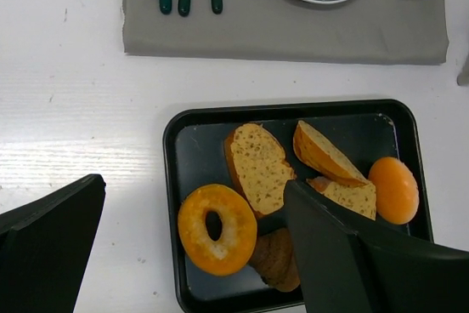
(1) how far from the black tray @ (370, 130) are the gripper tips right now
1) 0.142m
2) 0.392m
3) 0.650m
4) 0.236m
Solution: 2)
